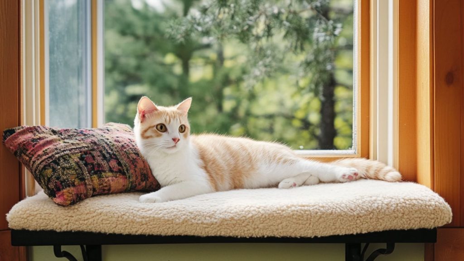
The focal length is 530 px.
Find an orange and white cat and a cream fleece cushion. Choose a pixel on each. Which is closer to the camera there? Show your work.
Orange and white cat: pixel (228, 160), depth ≈ 119.9 cm
Cream fleece cushion: pixel (247, 212), depth ≈ 94.1 cm
Depths: 94.1 < 119.9
Closer: cream fleece cushion
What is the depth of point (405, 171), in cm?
112.6
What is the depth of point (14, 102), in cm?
103.0
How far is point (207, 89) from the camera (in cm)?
148.2
